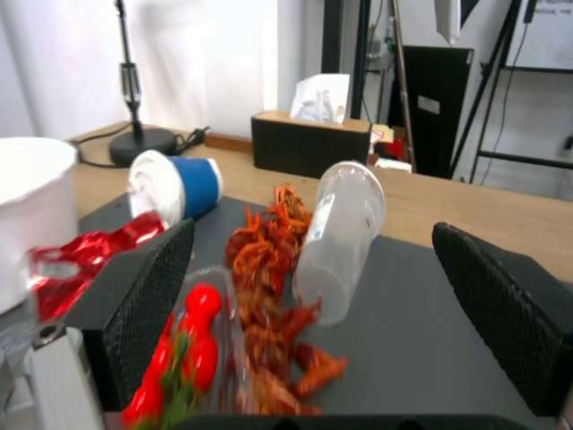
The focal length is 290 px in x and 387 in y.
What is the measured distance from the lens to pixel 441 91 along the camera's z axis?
87.55 inches

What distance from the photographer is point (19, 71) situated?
911 millimetres

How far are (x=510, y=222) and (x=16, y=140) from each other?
2.385ft

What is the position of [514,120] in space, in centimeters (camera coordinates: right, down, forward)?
(173.4, -54.1, 217.4)

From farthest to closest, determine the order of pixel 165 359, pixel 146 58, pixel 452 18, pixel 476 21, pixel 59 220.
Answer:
pixel 476 21 → pixel 452 18 → pixel 146 58 → pixel 59 220 → pixel 165 359

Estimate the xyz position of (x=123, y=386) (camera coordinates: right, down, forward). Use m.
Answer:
(-0.042, 0.033, 0.074)

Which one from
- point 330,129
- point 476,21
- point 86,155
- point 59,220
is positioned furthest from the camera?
point 476,21

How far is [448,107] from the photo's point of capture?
2237mm

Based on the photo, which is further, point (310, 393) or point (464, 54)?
point (464, 54)

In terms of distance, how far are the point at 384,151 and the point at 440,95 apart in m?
1.541

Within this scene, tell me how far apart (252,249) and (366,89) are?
56.84 inches

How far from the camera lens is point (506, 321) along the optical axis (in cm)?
8.3

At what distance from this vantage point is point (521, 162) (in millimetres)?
2246

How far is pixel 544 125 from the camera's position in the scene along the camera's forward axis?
212.3 cm

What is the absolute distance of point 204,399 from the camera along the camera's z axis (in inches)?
8.41

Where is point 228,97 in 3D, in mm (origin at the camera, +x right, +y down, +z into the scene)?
(-131, -200, 655)

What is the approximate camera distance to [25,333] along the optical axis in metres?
0.252

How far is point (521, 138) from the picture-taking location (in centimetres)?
219.6

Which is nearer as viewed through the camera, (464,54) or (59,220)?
(59,220)

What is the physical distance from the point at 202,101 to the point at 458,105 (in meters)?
2.165

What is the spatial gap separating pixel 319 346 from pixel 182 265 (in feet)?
0.622

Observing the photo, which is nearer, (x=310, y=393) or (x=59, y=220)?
(x=310, y=393)

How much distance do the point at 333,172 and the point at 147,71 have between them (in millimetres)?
653
